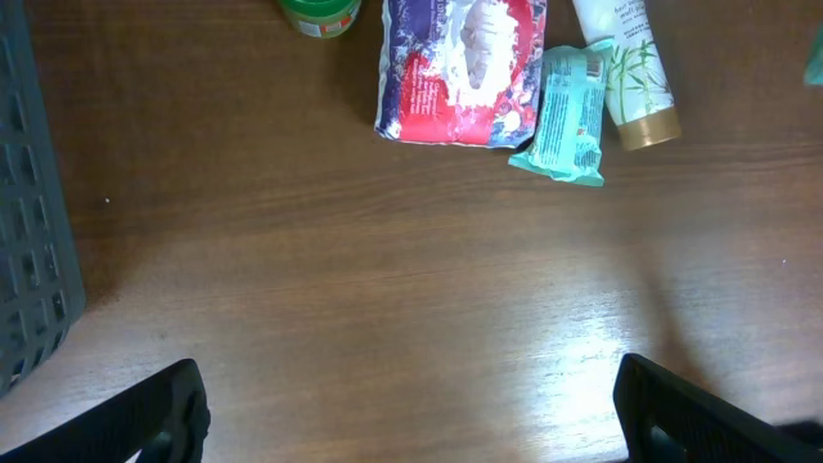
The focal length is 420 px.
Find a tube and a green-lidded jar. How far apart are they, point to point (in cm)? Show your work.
Tube: pixel (650, 120), depth ~ 35.6 cm
Green-lidded jar: pixel (322, 18), depth ~ 29.4 cm
Difference across the image ~ 27.4 cm
Depth difference = 35.6 - 29.4 = 6.2 cm
Distance = sqrt(difference across the image**2 + depth difference**2) = sqrt(27.4**2 + 6.2**2) = 28.1 cm
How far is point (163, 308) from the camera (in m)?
0.376
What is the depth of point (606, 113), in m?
0.399
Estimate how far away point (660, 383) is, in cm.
8.1
